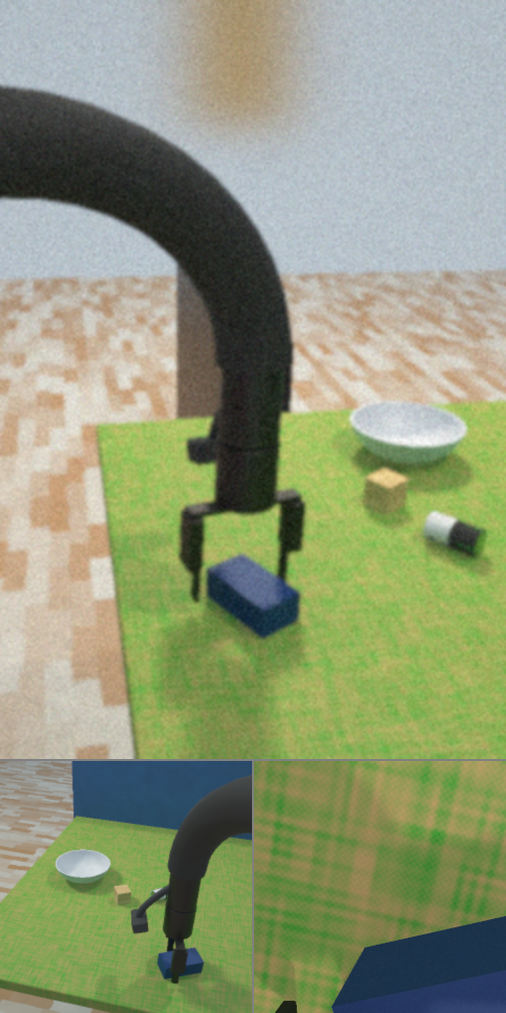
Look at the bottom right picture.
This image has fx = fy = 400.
1. Can you tell if the surface at (x=368, y=892) is more than 170 millimetres away from the camera? Return a boolean.
false
2. From this vantage point, how far off is the surface at (x=299, y=934), in mm?
Depth: 135 millimetres.
3. Would you say the surface at (x=263, y=998) is behind the surface at (x=479, y=829), depth-wise, from the camera's view? Return a boolean.
true
4. How far is the surface at (x=433, y=771) from where the picture was taken, in mm?
Around 111 millimetres.
